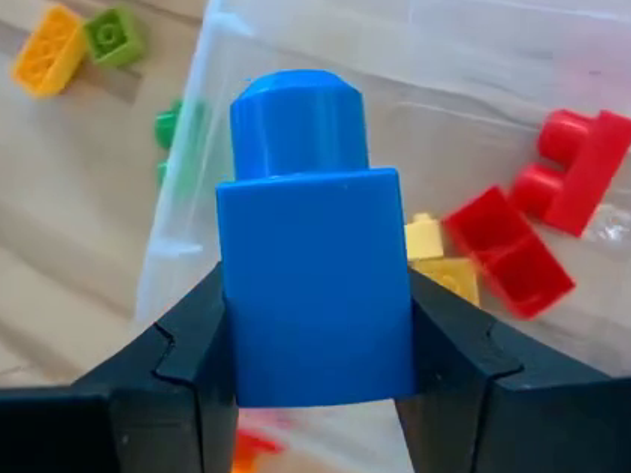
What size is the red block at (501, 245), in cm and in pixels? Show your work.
Real size: about 6.3 cm
Endpoints: (468, 204), (550, 306)
Size in the image = sqrt((550 - 468)^2 + (306 - 204)^2) = 131 px
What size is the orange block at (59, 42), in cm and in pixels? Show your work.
Real size: about 6.7 cm
Endpoints: (27, 92), (78, 16)
Size in the image = sqrt((78 - 27)^2 + (92 - 16)^2) = 92 px
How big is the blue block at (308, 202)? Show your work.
Real size: about 5.8 cm
Endpoints: (296, 72), (328, 404)
Size in the image = sqrt((328 - 296)^2 + (404 - 72)^2) = 334 px
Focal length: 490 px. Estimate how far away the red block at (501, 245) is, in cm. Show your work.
Depth = focal length * real size / size in the image = 490 * 6.3 / 131 = 23.6 cm
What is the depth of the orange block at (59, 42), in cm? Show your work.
Depth = focal length * real size / size in the image = 490 * 6.7 / 92 = 35.7 cm
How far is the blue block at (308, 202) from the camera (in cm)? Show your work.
Depth = focal length * real size / size in the image = 490 * 5.8 / 334 = 8.5 cm
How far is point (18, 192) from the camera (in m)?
0.386
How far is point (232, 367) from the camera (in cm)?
8.4
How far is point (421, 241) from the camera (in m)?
0.267
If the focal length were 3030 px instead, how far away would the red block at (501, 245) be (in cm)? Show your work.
Depth = focal length * real size / size in the image = 3030 * 6.3 / 131 = 145.7 cm
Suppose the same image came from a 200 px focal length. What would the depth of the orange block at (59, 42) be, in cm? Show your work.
Depth = focal length * real size / size in the image = 200 * 6.7 / 92 = 14.6 cm
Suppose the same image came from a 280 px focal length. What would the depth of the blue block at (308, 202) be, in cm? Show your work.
Depth = focal length * real size / size in the image = 280 * 5.8 / 334 = 4.9 cm
